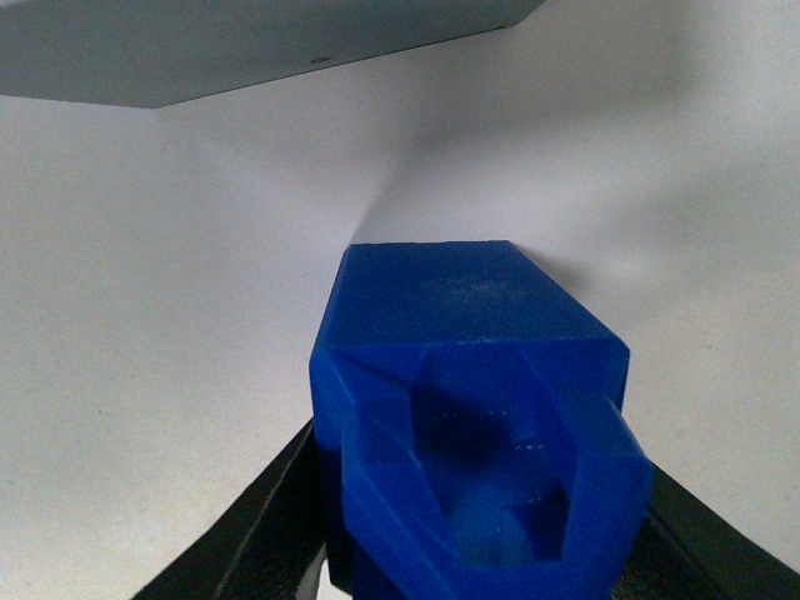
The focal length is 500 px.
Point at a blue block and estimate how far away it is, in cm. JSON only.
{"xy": [488, 474], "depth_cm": 7.2}
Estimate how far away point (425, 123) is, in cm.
12.7
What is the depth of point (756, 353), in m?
0.150
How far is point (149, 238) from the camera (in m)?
0.132
